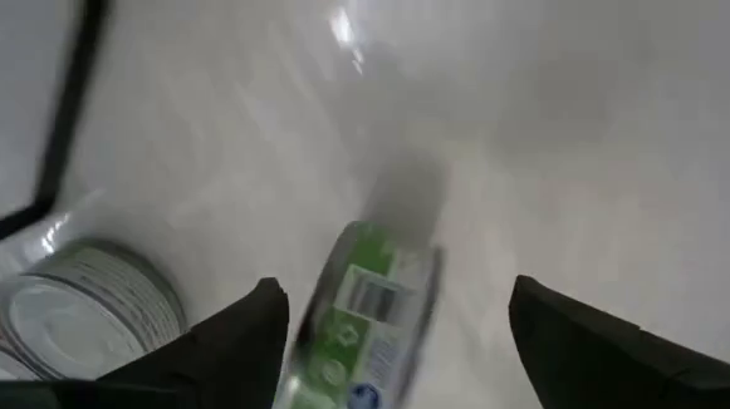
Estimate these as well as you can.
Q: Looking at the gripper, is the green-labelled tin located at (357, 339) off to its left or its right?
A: left
